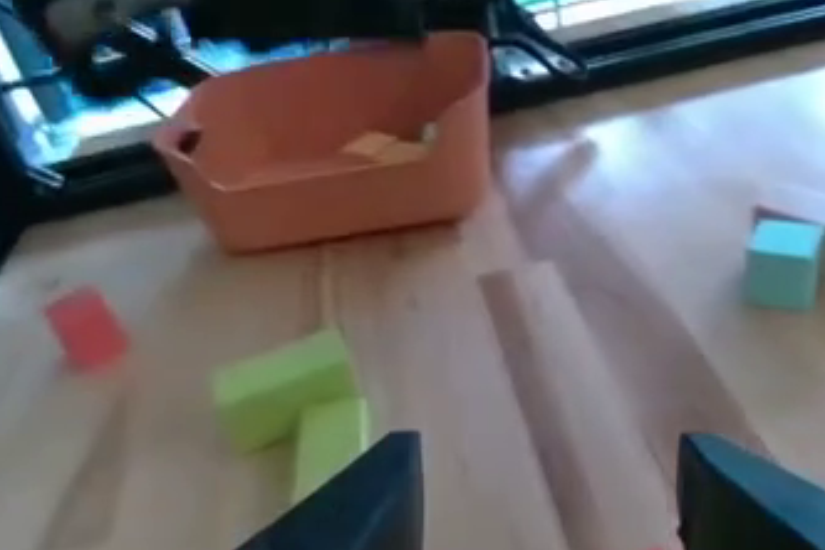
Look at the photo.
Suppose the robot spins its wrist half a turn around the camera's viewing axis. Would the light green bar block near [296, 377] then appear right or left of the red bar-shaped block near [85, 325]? left
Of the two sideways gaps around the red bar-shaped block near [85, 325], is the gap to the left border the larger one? no
